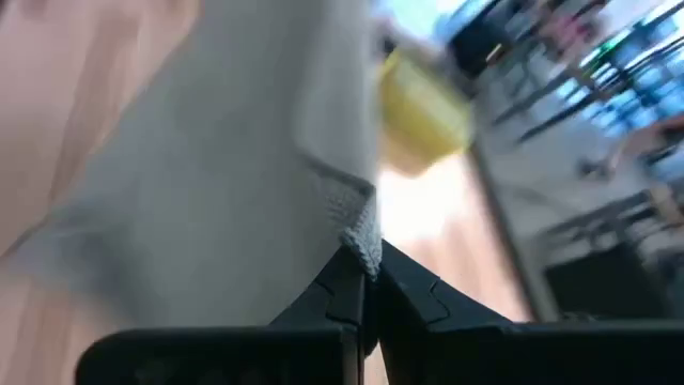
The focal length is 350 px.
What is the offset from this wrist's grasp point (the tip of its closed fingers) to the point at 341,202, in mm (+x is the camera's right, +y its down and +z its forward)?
(-10, -15, 17)

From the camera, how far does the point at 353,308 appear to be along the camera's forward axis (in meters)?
0.062

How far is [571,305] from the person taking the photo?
239.4cm

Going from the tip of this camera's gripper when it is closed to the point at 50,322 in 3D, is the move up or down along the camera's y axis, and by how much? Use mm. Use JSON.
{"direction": "down", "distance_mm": 67}

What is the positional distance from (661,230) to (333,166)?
341.4 cm

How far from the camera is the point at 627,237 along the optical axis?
264.1cm

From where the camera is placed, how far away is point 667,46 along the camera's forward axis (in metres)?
3.063

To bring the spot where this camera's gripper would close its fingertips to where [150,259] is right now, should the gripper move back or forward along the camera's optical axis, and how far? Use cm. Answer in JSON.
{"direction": "forward", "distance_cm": 12.2}

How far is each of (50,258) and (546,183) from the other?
402.8 centimetres

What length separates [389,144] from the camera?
0.590 m

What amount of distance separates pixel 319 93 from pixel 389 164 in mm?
430

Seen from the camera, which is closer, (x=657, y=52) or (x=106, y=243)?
(x=106, y=243)

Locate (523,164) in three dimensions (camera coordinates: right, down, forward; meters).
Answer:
(1.825, -0.288, 3.452)

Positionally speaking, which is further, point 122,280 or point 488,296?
point 488,296

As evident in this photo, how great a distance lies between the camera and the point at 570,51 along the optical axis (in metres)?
3.204

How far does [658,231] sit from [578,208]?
103.4cm

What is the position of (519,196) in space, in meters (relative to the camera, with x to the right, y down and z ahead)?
(1.610, 0.030, 3.102)

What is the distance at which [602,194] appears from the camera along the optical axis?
396.7 centimetres

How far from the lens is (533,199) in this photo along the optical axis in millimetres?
3226

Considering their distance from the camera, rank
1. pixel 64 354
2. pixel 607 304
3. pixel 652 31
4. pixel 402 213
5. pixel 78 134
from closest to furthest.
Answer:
pixel 64 354, pixel 78 134, pixel 402 213, pixel 607 304, pixel 652 31

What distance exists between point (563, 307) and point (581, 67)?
224.4cm

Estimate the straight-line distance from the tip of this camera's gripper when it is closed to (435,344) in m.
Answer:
0.054

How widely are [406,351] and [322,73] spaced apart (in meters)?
0.112

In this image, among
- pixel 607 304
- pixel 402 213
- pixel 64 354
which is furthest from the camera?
pixel 607 304

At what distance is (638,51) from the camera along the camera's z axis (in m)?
3.129

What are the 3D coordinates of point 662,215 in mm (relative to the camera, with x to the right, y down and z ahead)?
(2299, 162, 2453)

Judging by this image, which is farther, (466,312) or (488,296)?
(488,296)
